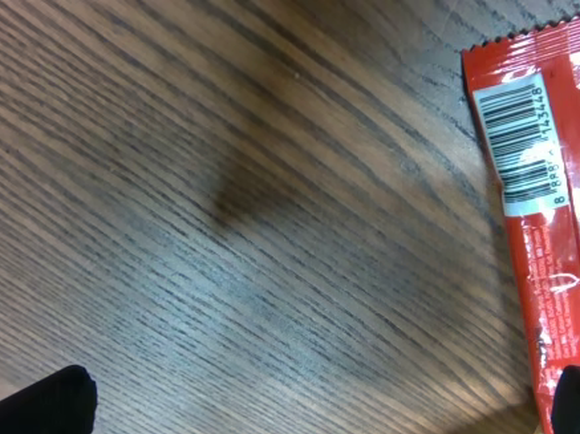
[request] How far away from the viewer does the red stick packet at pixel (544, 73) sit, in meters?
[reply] 0.102
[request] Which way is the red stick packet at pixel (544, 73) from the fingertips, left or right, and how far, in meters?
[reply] 0.055 to the right
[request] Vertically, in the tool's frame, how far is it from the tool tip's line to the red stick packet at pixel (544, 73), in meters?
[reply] 0.063 up
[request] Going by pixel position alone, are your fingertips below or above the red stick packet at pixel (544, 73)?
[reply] below
